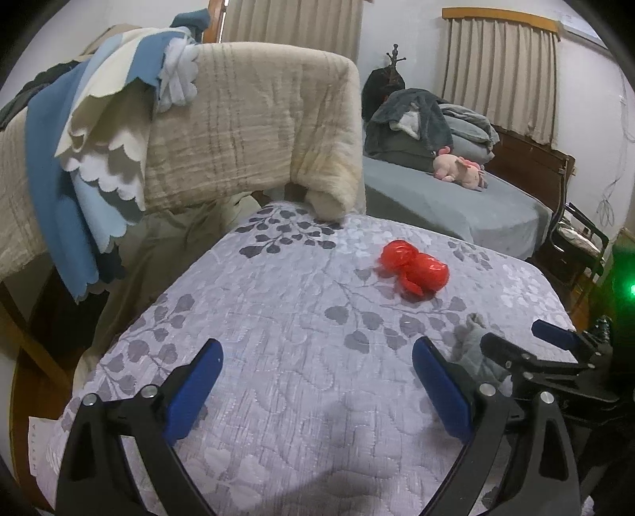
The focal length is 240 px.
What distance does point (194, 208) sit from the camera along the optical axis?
1526 millimetres

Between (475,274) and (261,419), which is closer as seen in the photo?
(261,419)

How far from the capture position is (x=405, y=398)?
160 millimetres

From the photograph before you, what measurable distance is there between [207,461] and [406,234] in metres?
0.382

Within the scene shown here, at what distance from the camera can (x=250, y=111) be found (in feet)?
1.002

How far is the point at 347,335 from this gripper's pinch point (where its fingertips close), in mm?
86

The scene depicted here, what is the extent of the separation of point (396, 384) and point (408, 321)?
7.5cm

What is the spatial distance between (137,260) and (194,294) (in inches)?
45.81

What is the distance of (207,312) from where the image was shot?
0.211 meters

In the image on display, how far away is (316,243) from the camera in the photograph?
1.077 ft

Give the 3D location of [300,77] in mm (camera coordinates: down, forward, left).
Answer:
(-311, 302, 27)

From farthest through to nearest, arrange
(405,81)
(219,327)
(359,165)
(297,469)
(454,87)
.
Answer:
(405,81) > (454,87) > (359,165) > (219,327) > (297,469)

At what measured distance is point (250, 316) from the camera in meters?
0.214

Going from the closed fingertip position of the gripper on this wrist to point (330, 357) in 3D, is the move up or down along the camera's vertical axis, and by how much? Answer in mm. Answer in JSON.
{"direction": "down", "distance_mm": 36}

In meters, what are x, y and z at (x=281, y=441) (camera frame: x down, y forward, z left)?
(0.112, 0.128, 0.024)

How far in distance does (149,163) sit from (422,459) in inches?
18.21

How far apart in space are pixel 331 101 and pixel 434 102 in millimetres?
1233

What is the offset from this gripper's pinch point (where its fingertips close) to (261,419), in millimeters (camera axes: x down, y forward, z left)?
(67, 9, 38)

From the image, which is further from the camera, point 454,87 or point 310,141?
point 454,87

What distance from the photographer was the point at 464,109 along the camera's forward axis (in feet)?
3.417

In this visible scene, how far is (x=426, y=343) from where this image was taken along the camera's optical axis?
104 mm

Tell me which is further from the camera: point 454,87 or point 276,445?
point 454,87

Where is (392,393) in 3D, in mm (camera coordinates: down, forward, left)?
(95, 164, -58)

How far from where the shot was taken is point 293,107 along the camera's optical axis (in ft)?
1.102

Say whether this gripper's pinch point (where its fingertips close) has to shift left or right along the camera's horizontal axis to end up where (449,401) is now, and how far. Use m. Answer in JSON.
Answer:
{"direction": "right", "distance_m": 0.051}

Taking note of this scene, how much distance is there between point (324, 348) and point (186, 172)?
321 millimetres

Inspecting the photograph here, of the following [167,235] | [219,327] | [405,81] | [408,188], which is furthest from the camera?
[405,81]
